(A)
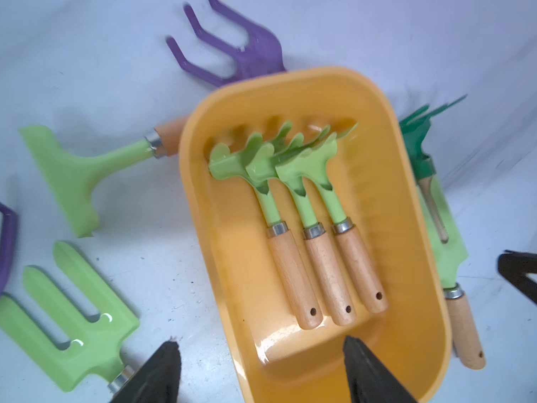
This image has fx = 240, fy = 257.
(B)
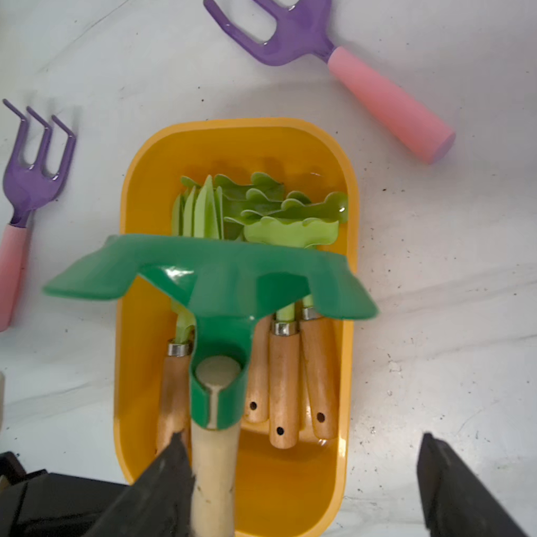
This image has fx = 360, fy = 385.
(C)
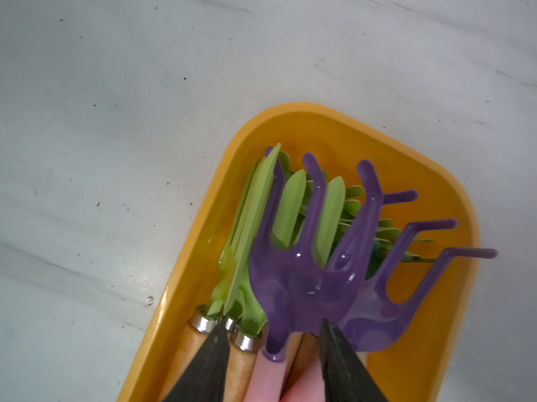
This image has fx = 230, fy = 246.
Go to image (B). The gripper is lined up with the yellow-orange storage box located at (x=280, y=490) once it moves 1 inch to the left and 6 inches down.
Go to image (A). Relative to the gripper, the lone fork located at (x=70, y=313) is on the left.
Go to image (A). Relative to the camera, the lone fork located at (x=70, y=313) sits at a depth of 7 inches.
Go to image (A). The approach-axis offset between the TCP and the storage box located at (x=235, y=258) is 4 inches.
